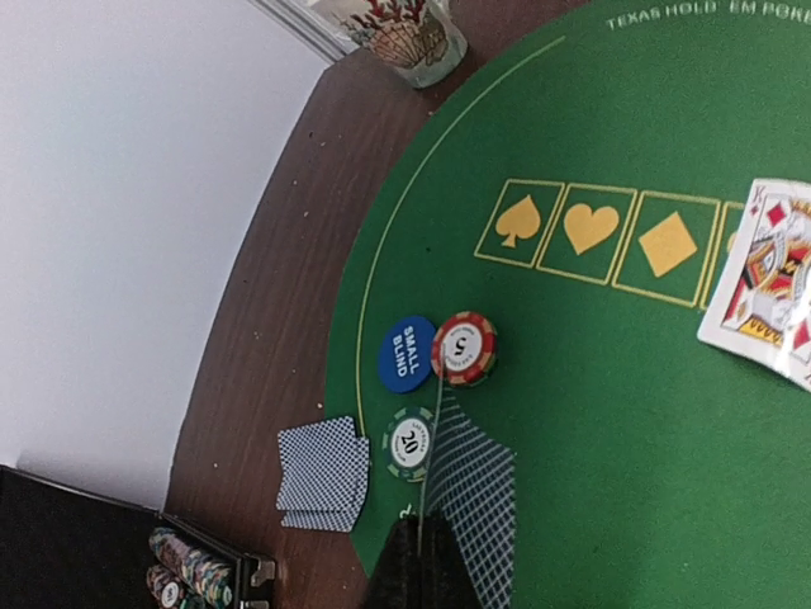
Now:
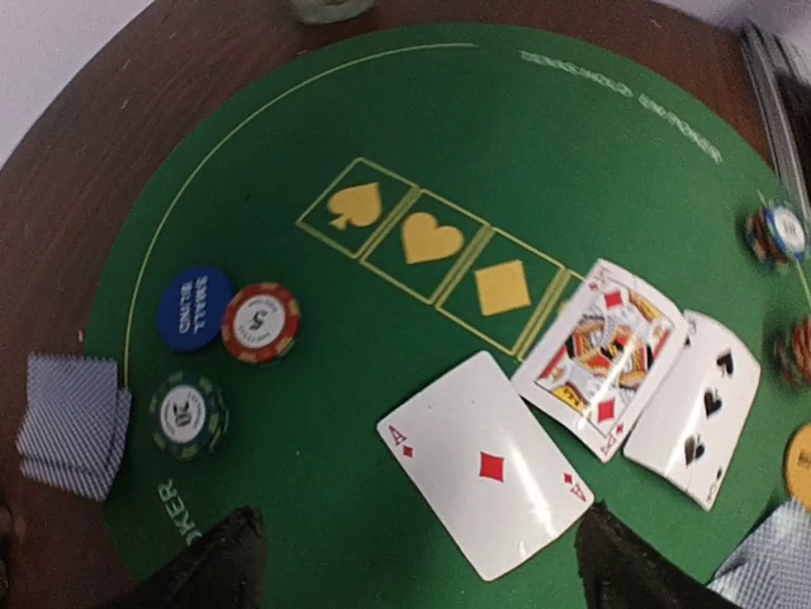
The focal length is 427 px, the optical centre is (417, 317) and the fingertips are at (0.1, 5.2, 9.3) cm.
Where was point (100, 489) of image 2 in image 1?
[348, 522]
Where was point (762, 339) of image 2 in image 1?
out of view
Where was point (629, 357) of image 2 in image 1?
[808, 267]
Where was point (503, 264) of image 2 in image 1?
[662, 222]
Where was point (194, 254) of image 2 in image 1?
[397, 310]
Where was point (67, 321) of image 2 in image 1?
[306, 396]
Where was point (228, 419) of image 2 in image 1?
[449, 436]
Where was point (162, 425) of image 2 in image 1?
[394, 456]
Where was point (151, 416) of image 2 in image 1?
[384, 451]
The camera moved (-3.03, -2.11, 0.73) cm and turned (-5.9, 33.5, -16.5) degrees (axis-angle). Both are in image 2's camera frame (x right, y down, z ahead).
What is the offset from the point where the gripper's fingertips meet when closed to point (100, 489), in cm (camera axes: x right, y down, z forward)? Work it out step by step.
Match in image 1: (348, 522)
Lens distortion: too large to triangulate
Estimated depth ≈ 16.4 cm
Right of the camera ≈ -16.2 cm
Down from the camera ≈ 8.7 cm
Offset = (right, down, depth) − fingertips = (-16.2, 8.7, 16.4) − (0.1, 5.2, 9.3) = (-16.3, 3.5, 7.1) cm
Would the fingertips close on that exact spot? no
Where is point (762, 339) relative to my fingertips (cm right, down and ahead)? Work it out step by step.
Match in image 1: out of view, so can't triangulate
Estimated depth ≈ 18.6 cm
Right of the camera ≈ 19.4 cm
Down from the camera ≈ 1.2 cm
Offset = (right, down, depth) − fingertips = (19.4, 1.2, 18.6) − (0.1, 5.2, 9.3) = (19.3, -4.0, 9.3) cm
Would the fingertips close on that exact spot? no
